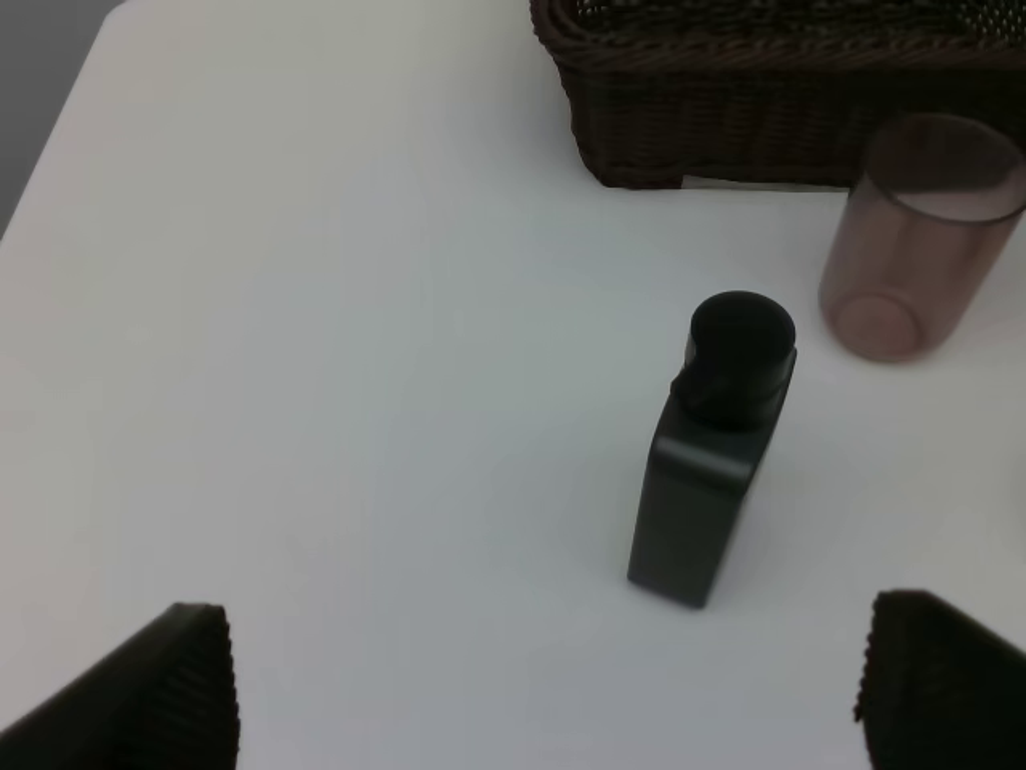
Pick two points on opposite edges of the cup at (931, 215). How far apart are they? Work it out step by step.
Actual size: about 10.8 cm
Edge pixels: (875, 360), (970, 119)
Size in pixels = sqrt((970 - 875)^2 + (360 - 119)^2) = 259 px
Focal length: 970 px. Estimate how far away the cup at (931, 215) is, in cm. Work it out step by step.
Distance from the camera = focal length * actual size / size in pixels = 970 * 10.8 / 259 = 40.4 cm
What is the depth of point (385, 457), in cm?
41.9
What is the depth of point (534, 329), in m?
0.460
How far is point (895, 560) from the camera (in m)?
0.392
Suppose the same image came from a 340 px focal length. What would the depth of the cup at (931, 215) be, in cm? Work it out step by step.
Distance from the camera = focal length * actual size / size in pixels = 340 * 10.8 / 259 = 14.2 cm
